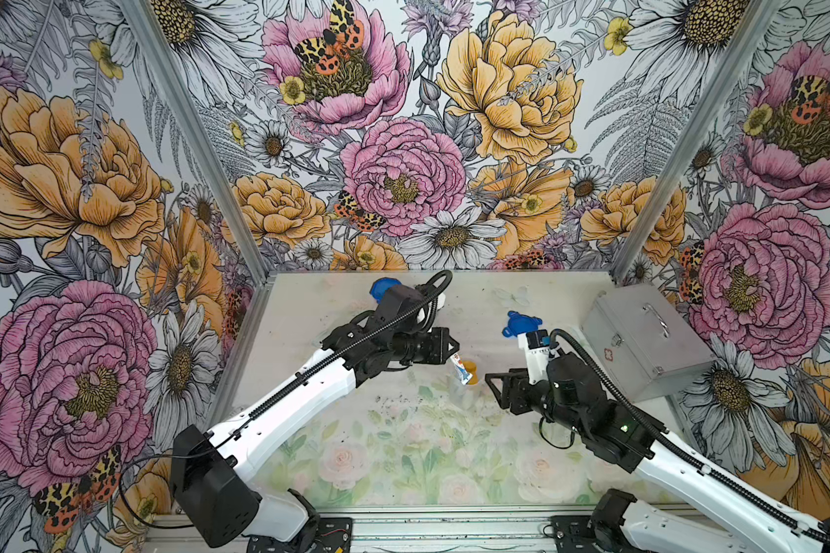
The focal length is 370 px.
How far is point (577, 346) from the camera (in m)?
0.51
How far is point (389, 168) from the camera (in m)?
0.99
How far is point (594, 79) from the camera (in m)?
0.84
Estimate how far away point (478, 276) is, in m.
1.26
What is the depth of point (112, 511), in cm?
67.7
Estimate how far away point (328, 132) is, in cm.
92.7
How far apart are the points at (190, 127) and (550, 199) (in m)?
0.93
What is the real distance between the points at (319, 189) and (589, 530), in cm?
103.4
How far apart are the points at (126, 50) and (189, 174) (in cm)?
25.8
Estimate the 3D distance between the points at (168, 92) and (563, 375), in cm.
98.5
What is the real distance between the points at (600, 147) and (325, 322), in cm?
88.0
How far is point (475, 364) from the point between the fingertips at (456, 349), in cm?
14.6
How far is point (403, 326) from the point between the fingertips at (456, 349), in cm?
19.4
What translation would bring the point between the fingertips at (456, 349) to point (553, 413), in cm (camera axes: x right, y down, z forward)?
14.5, 8.7, -14.3
